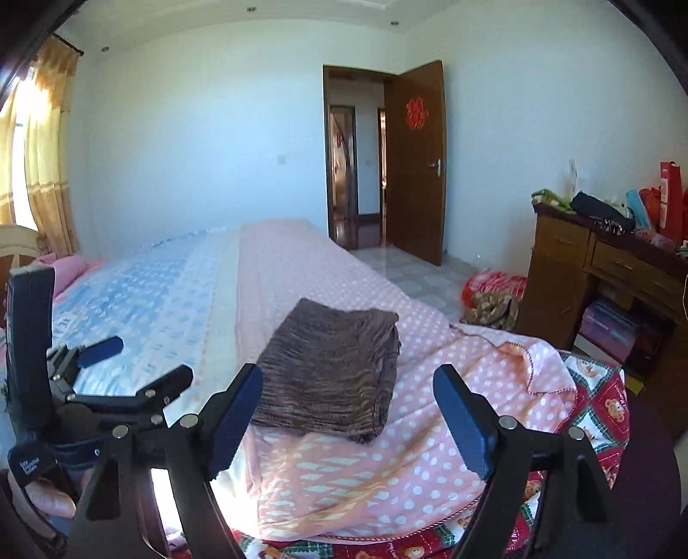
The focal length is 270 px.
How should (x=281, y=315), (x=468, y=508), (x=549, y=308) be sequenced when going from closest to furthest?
(x=468, y=508) < (x=281, y=315) < (x=549, y=308)

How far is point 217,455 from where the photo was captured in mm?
68

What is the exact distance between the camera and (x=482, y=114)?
1.490 m

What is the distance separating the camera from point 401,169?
251.4cm

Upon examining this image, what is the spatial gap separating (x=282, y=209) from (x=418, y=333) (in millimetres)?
2222

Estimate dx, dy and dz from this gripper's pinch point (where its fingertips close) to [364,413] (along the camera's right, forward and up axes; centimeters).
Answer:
(1.7, 12.9, -8.6)

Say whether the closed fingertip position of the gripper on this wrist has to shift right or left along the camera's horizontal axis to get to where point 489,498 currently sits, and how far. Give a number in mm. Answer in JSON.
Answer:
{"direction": "right", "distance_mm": 36}

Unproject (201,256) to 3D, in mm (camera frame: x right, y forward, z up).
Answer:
(-593, 955, 163)

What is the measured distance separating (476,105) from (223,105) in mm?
2168

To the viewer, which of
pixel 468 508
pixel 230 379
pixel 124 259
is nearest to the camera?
pixel 468 508

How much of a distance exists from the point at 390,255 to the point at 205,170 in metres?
2.022

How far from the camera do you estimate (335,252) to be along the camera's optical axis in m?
0.913

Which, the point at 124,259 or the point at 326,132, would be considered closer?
the point at 124,259

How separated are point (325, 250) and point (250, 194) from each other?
1.689m

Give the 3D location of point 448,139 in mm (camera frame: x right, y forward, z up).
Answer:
(898, 1929, 1389)

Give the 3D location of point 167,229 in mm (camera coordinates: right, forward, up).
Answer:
(-1676, 2000, 626)

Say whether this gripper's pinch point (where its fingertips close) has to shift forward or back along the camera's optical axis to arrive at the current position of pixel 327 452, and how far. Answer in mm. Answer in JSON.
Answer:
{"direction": "forward", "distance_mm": 120}

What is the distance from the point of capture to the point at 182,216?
2.017 meters

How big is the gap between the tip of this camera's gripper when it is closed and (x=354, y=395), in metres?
0.178

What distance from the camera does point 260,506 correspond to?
19.2cm

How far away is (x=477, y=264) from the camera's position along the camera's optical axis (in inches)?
79.77

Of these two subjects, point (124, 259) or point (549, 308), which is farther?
point (124, 259)

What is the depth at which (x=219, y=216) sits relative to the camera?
7.106 ft

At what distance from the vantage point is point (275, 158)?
2148mm

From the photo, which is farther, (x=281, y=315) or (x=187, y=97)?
(x=187, y=97)

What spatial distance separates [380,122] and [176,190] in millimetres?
3428

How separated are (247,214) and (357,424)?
238.8 centimetres
